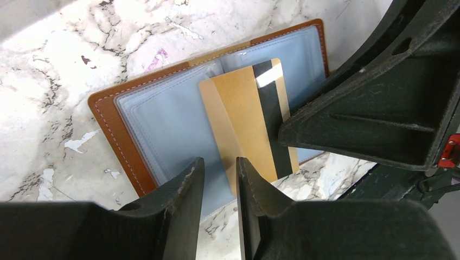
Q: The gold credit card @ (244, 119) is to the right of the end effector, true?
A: yes
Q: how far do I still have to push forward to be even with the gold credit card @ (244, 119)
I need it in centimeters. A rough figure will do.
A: 2 cm
